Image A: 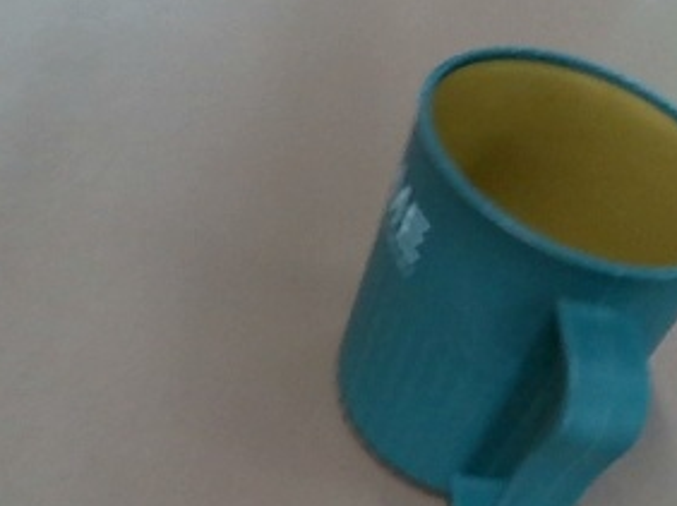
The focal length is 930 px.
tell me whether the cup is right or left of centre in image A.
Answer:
right
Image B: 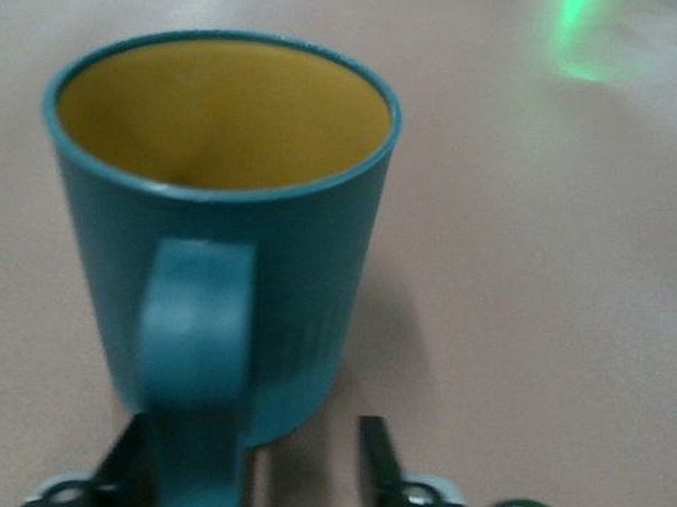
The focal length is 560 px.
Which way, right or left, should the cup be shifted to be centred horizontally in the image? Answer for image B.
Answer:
right
